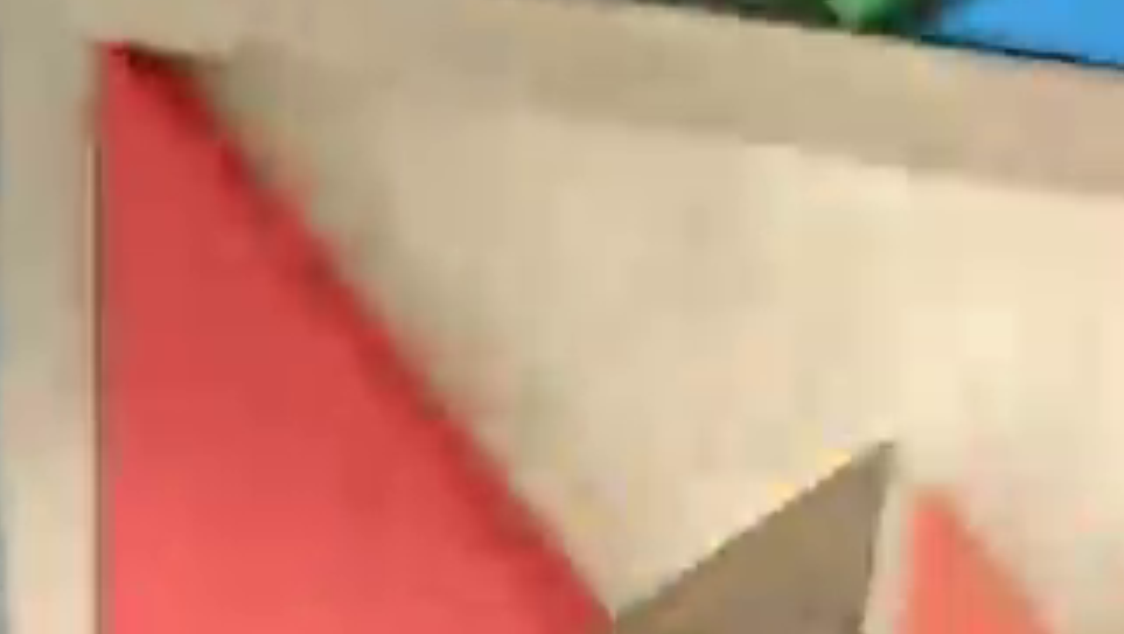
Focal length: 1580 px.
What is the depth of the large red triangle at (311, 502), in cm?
14.5
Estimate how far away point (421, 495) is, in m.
0.14
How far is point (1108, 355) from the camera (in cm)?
13.7
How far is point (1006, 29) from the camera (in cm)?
12.4
